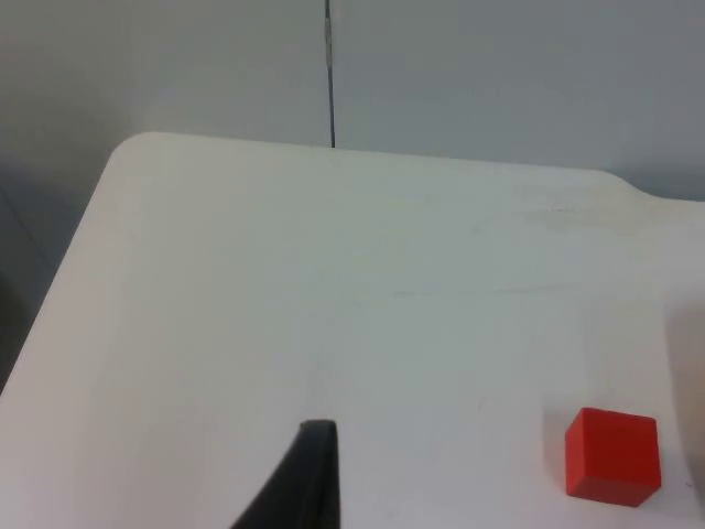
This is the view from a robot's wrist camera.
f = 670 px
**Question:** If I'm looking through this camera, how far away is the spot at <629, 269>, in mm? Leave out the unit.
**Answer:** 603

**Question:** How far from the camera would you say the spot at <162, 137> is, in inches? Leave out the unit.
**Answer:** 27.1

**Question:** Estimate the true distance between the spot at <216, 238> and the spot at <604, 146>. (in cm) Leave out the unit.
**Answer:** 37.6

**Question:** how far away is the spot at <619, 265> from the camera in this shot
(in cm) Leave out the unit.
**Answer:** 60.6

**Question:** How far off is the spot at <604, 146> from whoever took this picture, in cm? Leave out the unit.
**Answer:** 64.9

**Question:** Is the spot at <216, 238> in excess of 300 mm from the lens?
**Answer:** Yes.

